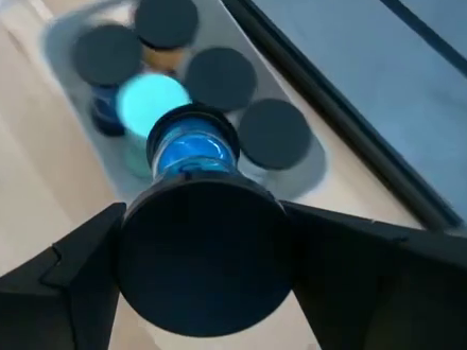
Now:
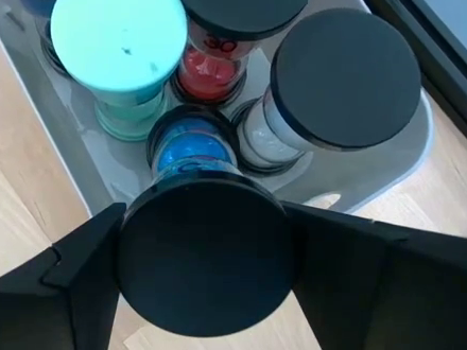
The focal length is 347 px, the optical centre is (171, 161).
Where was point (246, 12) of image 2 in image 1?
[221, 99]
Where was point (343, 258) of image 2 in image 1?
on the gripper
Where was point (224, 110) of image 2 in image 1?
hidden
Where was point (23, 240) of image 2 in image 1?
hidden
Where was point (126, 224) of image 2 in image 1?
on the gripper
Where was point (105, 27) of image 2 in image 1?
[147, 105]
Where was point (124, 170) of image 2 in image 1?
hidden
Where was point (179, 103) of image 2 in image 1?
hidden
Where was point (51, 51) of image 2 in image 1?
[95, 118]
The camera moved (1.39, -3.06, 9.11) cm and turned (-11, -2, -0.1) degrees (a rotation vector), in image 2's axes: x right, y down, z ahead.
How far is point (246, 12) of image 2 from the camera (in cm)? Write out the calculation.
Same point in image 1: (221, 99)
Lens distortion: small
Corrected for the turn = (221, 99) rotated by (11, 2, 0.1) degrees = (237, 26)
Shift in y = 26 - 12 = 14 px
Pixels from centre = 26 - 161 = -135 px
Depth = (focal length · move down - pixels from centre · move ahead) / shift = (347 · (-3.06) - (-135) · 9.11) / 14 = (-1061.82 - (-1229.85)) / 14 = 168.03 / 14 = 12.0 cm
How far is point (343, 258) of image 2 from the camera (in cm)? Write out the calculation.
Same point in image 1: it moves with the camera, so can't triangulate
Depth ≈ 7.0 cm
